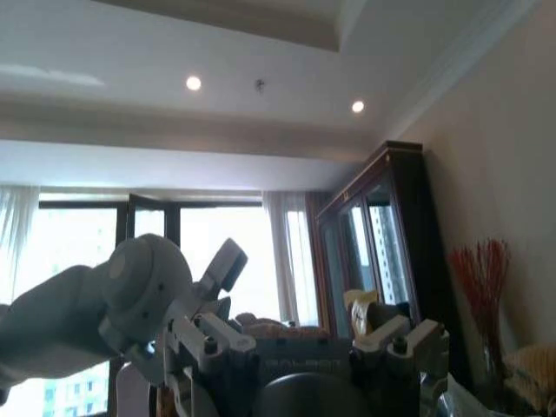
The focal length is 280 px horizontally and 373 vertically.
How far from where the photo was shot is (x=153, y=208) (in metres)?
3.629

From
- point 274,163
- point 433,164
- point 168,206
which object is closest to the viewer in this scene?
point 433,164

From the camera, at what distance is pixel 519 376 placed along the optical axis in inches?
60.02

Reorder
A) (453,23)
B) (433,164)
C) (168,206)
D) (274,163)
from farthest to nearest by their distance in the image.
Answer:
(168,206)
(274,163)
(433,164)
(453,23)

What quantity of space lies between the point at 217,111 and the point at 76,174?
1491 millimetres

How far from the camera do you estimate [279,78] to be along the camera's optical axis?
2404 millimetres

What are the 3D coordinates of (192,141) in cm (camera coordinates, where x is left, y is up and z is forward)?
(84.1, 52.1, 269.8)

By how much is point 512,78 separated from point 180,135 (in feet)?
8.742

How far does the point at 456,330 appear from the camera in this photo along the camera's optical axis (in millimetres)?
2275

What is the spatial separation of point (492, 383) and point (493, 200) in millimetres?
958

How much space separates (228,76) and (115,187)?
1.940m

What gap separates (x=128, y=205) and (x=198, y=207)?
862 mm

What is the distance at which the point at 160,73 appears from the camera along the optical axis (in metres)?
2.176

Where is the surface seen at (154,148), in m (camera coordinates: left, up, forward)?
(1.150, 0.449, 2.567)

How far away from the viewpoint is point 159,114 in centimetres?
256.5

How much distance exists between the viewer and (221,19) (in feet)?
6.324

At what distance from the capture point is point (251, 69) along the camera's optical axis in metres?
2.278

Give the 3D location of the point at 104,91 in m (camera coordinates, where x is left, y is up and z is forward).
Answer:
(1.412, 0.736, 2.253)

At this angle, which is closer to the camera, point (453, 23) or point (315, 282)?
point (453, 23)

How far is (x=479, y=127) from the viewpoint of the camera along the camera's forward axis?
215.4cm

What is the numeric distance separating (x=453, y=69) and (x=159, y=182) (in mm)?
2960

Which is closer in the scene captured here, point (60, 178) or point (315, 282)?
point (60, 178)

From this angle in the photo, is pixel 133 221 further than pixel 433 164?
Yes
